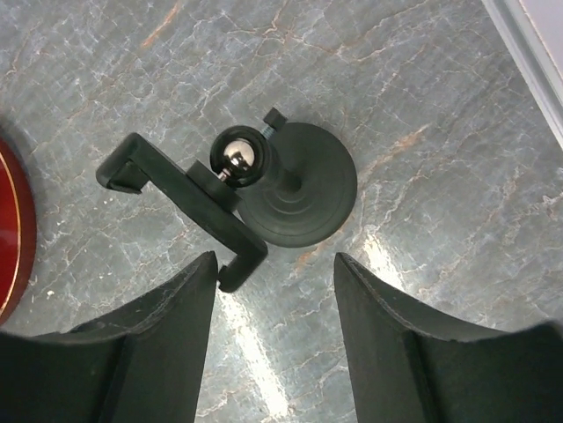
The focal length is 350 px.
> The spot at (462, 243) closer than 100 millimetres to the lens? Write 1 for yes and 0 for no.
0
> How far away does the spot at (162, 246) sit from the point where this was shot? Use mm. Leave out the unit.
340
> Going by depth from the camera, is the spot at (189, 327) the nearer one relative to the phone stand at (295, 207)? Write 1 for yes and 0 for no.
1
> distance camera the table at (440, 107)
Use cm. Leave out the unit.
29.5
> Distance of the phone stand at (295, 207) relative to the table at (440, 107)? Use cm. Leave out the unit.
15.2
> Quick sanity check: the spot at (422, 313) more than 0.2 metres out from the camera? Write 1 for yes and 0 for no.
0
